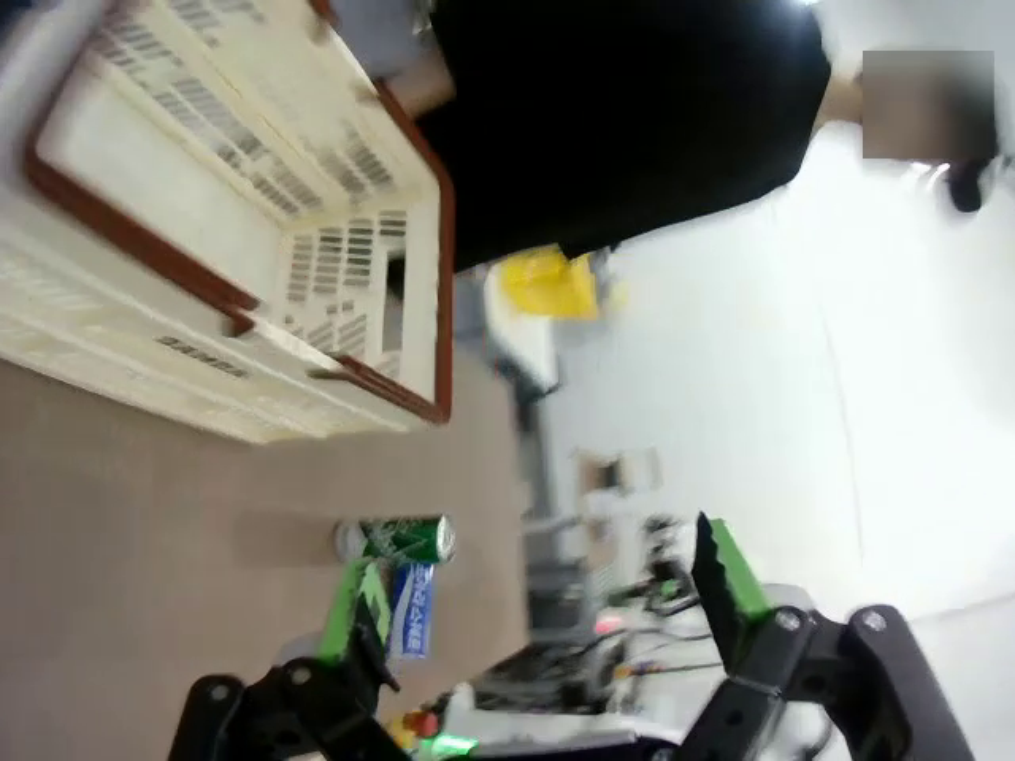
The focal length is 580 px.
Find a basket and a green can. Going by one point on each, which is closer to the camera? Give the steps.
Basket: pixel (216, 191), depth ≈ 48.1 cm
Green can: pixel (400, 539), depth ≈ 59.2 cm
Compare the depths: 48.1 < 59.2
Closer: basket
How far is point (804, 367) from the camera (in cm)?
369.6
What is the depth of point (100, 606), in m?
0.319
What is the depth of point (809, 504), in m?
3.516
